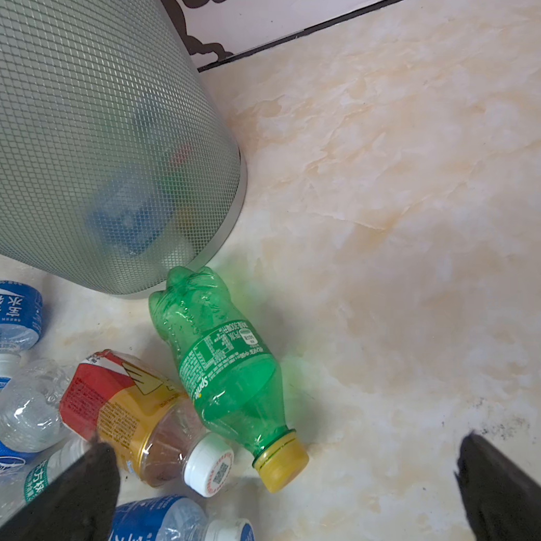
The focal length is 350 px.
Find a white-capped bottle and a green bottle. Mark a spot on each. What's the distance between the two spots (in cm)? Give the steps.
White-capped bottle: pixel (1, 310), depth ≈ 33.5 cm
Green bottle: pixel (230, 369), depth ≈ 21.9 cm
Difference in the image plane ≈ 23.9 cm
Depth difference = 33.5 - 21.9 = 11.6 cm
Distance = √(difference in the image plane² + depth difference²) = √(23.9² + 11.6²) = 26.6 cm
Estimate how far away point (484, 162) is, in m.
0.278
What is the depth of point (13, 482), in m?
0.258
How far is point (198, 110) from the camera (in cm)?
28.0
